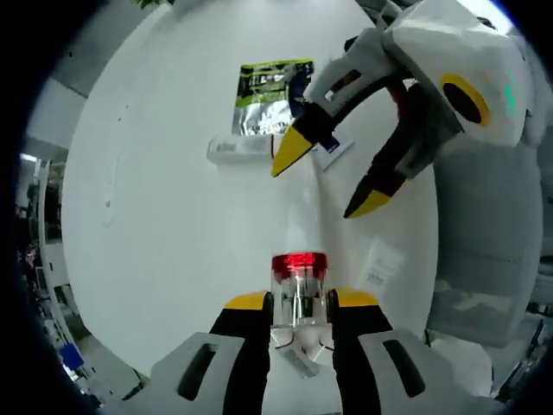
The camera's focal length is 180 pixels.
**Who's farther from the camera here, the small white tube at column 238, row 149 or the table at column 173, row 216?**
The table

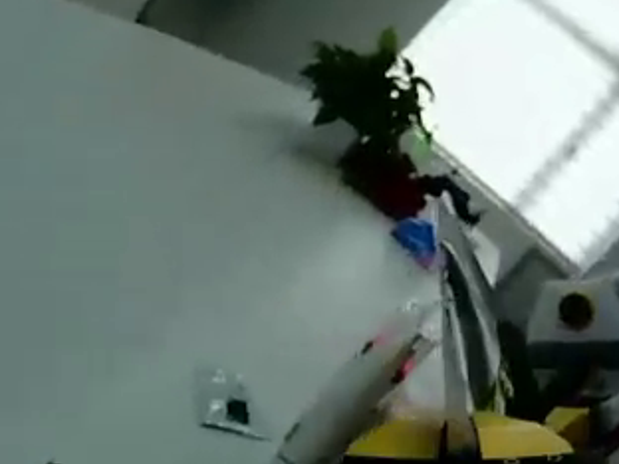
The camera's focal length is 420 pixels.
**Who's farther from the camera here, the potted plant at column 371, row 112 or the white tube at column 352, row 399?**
The potted plant

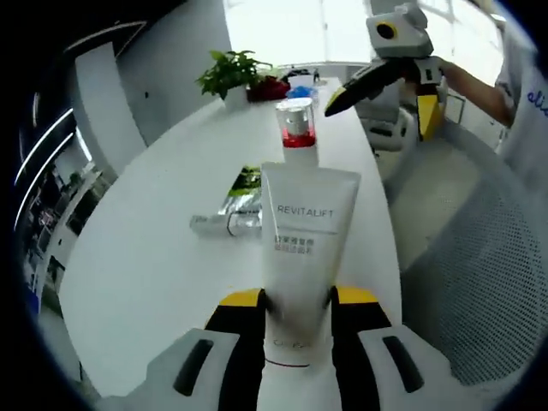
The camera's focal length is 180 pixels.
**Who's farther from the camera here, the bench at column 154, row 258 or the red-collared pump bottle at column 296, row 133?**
The bench

